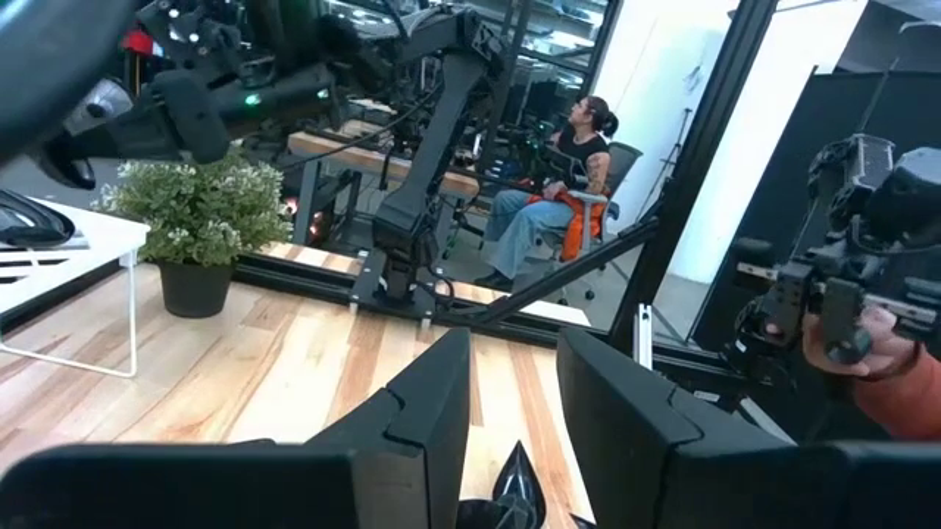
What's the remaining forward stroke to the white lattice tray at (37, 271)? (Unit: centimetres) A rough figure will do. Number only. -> 21
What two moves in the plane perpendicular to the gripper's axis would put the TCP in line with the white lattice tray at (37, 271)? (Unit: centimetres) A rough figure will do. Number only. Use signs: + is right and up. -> -31, -6
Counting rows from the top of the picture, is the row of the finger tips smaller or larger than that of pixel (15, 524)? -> smaller
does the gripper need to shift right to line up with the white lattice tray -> no
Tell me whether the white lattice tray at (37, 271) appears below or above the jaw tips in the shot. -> above
